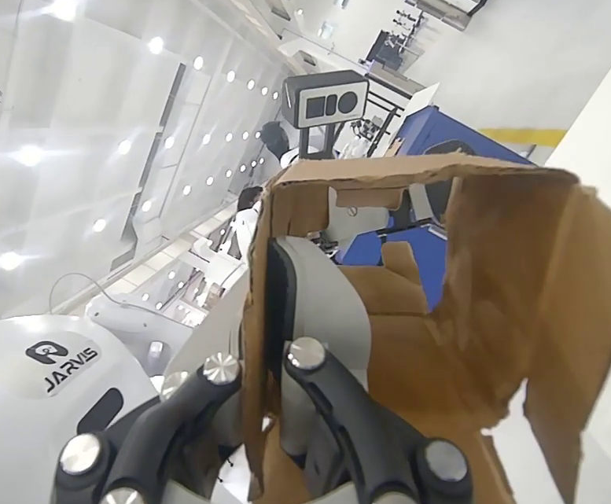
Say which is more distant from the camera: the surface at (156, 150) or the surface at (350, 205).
the surface at (156, 150)
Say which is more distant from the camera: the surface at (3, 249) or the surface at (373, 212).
the surface at (3, 249)
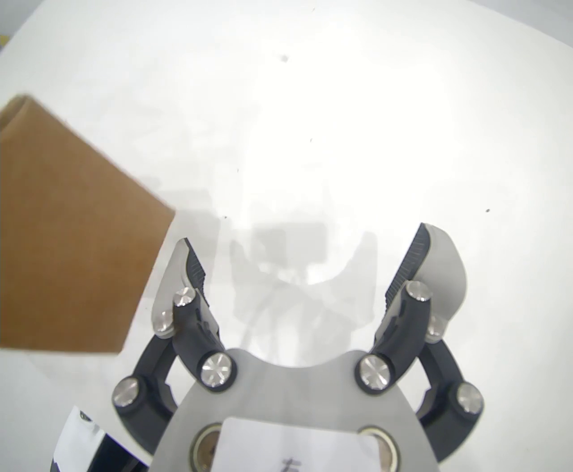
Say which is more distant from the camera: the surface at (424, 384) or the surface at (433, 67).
the surface at (433, 67)
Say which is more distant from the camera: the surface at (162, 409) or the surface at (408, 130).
the surface at (408, 130)
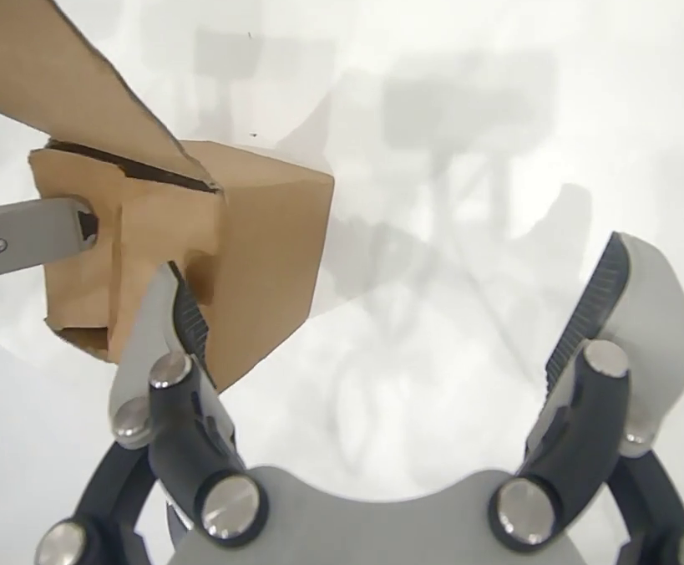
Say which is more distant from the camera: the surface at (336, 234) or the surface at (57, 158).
the surface at (336, 234)
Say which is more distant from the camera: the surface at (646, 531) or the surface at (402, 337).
the surface at (402, 337)
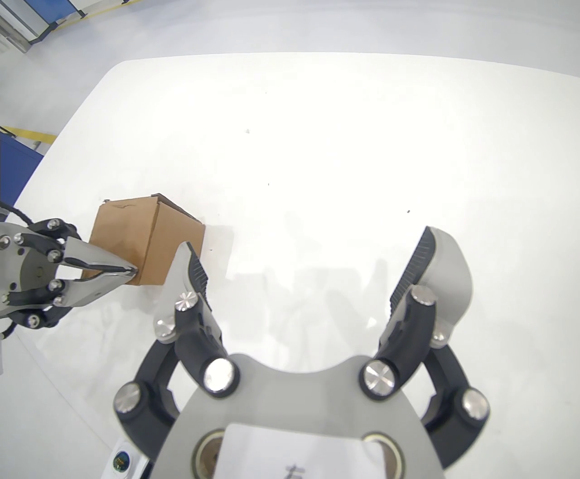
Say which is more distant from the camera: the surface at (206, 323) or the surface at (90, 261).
the surface at (90, 261)
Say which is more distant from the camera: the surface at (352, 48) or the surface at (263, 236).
the surface at (352, 48)
